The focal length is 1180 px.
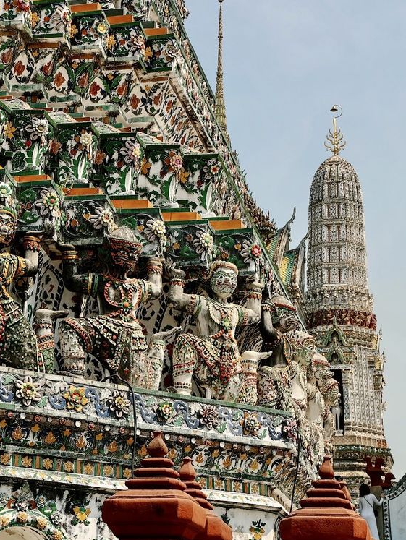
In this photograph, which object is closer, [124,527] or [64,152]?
[124,527]

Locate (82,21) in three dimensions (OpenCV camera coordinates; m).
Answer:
(-1.59, -3.28, 15.47)

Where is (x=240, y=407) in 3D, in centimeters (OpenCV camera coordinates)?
(41, 148, 1273)

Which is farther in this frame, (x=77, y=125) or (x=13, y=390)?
(x=77, y=125)

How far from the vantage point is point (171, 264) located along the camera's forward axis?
44.5ft

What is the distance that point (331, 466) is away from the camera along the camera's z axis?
8.39 m

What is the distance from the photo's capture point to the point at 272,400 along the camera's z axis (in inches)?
552

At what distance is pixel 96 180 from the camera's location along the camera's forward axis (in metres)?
14.5

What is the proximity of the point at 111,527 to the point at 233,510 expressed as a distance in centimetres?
581

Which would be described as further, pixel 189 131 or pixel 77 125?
pixel 189 131

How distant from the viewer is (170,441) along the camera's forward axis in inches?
474

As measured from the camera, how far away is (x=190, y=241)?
13.6 metres

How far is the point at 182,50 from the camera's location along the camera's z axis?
17.5 metres

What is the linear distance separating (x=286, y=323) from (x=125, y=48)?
4.29m

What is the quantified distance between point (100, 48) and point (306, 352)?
5032 millimetres

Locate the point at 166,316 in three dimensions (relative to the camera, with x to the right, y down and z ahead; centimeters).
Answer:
(-43, 55, 1384)

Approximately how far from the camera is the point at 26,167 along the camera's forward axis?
1329 centimetres

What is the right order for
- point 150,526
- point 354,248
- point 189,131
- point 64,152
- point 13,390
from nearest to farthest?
point 150,526 < point 13,390 < point 64,152 < point 189,131 < point 354,248

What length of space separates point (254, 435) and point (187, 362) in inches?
42.1

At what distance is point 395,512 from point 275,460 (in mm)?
2388

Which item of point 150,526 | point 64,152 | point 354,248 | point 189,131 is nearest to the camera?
point 150,526

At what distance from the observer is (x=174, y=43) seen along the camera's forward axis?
16460mm

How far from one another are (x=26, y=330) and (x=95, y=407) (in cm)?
100
